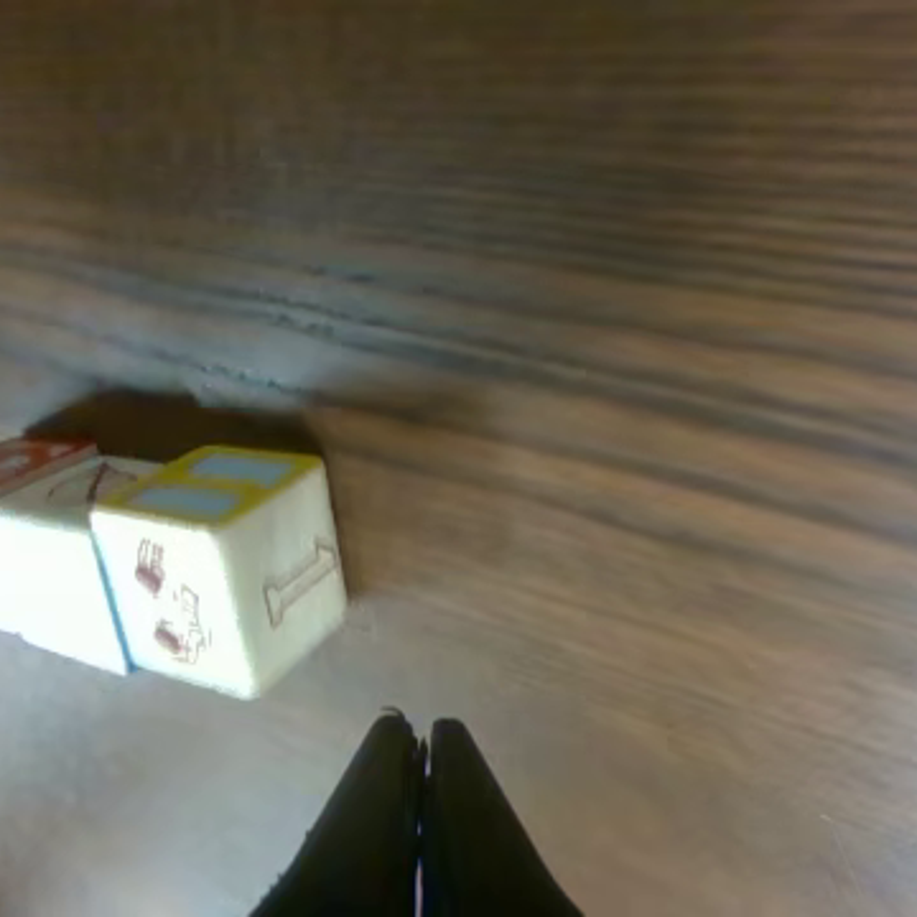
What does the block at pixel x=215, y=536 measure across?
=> 4.1 centimeters.
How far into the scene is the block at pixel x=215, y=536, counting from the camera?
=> 13.1 centimeters.
